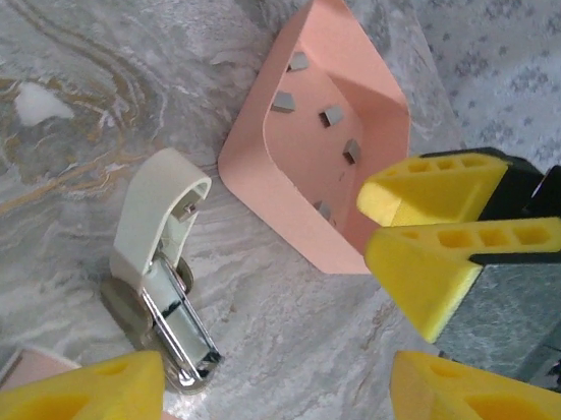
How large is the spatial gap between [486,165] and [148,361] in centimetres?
16.2

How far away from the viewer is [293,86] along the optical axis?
299 millimetres

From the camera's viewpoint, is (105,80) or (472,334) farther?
(105,80)

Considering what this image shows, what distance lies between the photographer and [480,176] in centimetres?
17.5

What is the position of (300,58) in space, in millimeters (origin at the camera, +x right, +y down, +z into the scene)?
(15, -115, 306)

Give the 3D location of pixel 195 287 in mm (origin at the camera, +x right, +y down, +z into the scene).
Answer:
(-41, 38, 193)

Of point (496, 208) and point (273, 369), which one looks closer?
point (496, 208)

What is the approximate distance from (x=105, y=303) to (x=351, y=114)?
269 mm

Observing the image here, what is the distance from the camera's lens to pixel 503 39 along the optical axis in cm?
59.7

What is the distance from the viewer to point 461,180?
6.94 inches

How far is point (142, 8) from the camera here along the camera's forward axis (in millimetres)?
213

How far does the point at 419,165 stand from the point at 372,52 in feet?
0.549

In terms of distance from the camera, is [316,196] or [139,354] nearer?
[139,354]

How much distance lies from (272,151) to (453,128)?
0.427m

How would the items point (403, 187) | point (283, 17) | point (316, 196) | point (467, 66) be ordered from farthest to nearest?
point (467, 66)
point (283, 17)
point (316, 196)
point (403, 187)

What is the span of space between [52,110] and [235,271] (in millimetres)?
114

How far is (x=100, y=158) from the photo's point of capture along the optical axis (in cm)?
17.3

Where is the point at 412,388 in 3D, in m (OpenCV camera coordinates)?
(0.026, 0.036, 0.079)

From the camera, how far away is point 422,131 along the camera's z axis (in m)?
0.490

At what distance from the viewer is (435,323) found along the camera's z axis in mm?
132

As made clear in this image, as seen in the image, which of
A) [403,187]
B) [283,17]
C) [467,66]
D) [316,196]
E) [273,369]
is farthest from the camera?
[467,66]

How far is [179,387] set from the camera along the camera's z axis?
0.541ft

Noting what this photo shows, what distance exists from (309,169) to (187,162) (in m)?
0.174
